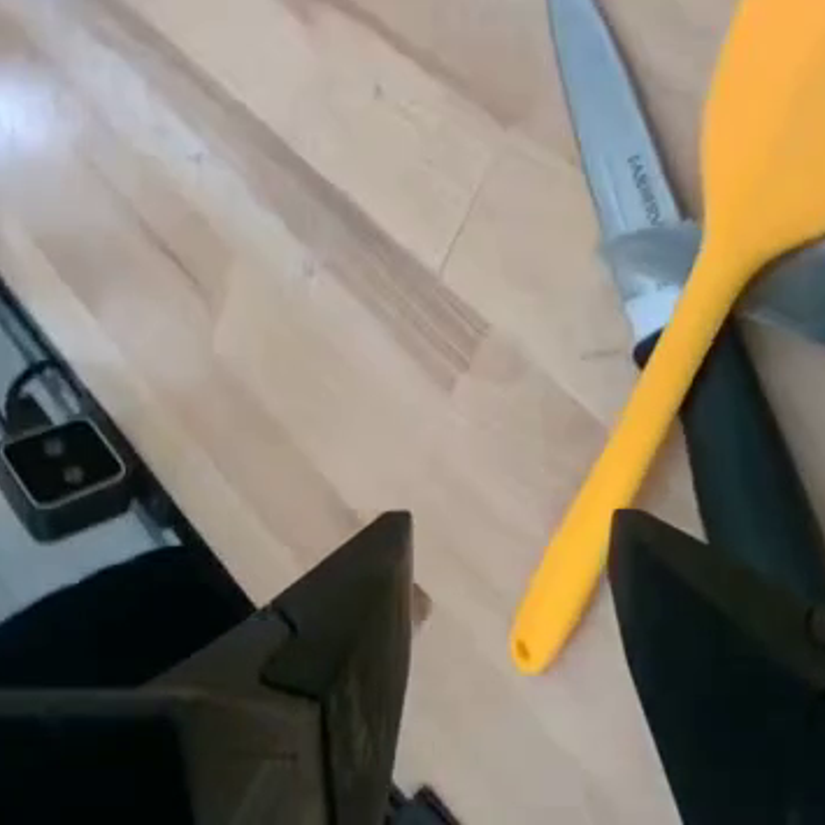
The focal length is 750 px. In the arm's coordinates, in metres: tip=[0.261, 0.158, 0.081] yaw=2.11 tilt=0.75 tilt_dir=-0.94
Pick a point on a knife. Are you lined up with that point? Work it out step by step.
Knife: at (749, 489)
Spot straight below the gripper: (711, 400)
Offset right in the image ~ 0.012 m
Offset up in the image ~ -0.017 m
Image right, in the arm's axes = (cos(yaw), sin(yaw)) = (cos(2.11), sin(2.11)) = (-0.513, 0.858)
Image up, in the arm's axes = (-sin(yaw), cos(yaw)) = (-0.858, -0.513)
Move = offset right * image right + offset up * image up = 0.012 * (-0.513, 0.858) + (-0.017) * (-0.858, -0.513) = (0.008, 0.019) m
New position = tip + move = (0.261, 0.158) + (0.008, 0.019) = (0.269, 0.177) m
Distance to move = sqrt(0.008**2 + 0.019**2) = 0.021 m
Lined up (within 0.02 m)? 0.021 >= 0.02, so no
